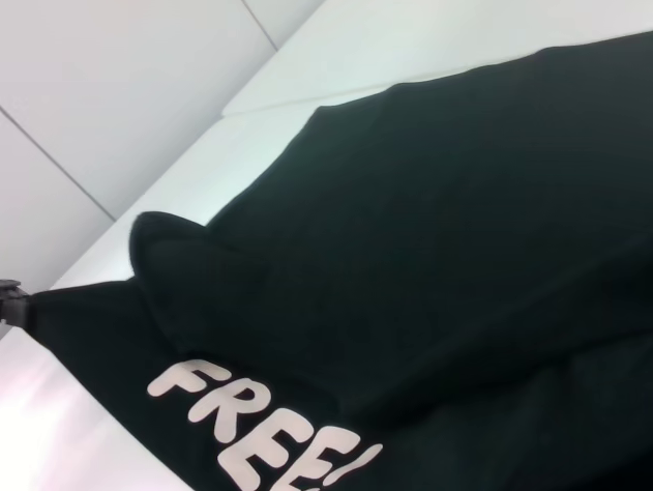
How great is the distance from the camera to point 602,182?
38.9 cm

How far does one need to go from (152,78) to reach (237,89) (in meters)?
0.150

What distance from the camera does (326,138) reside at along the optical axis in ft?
2.158

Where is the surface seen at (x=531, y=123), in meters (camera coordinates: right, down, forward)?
(0.154, -0.091, 0.472)

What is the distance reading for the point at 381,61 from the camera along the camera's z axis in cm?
75.3

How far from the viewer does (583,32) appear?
528mm

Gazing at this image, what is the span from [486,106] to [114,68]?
0.642 metres

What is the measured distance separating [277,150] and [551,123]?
362 millimetres

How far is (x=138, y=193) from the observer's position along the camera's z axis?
3.308ft

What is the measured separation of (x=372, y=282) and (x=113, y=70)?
0.686 m

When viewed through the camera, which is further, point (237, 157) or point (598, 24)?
point (237, 157)

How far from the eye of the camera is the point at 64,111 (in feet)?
3.027

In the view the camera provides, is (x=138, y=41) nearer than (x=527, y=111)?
No

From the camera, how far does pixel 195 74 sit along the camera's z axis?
103.1 cm

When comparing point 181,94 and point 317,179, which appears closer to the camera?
point 317,179

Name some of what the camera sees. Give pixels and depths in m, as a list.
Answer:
- shirt [461, 223]: 0.434 m

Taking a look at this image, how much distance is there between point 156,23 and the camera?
38.57 inches

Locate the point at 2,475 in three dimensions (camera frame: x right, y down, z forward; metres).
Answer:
(-0.280, 0.200, 0.550)
